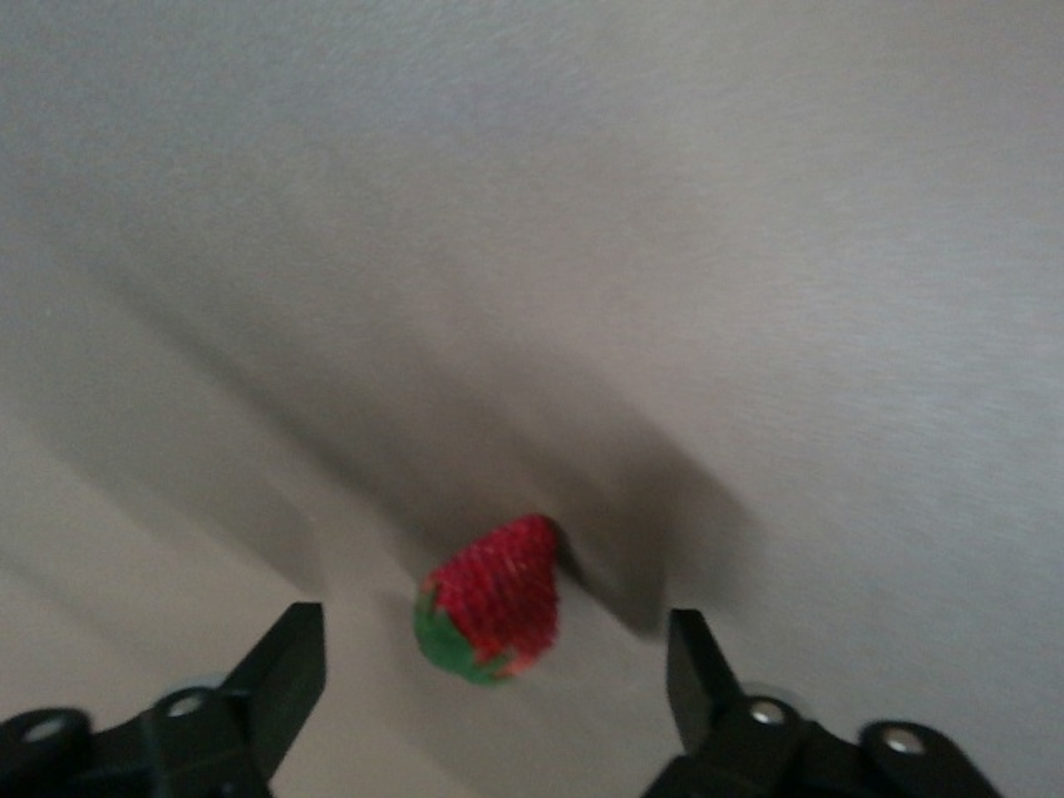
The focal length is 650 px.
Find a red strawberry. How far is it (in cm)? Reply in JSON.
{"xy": [486, 615], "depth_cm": 13.4}
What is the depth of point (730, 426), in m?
0.138
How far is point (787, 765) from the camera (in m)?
0.095
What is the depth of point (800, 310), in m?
0.130
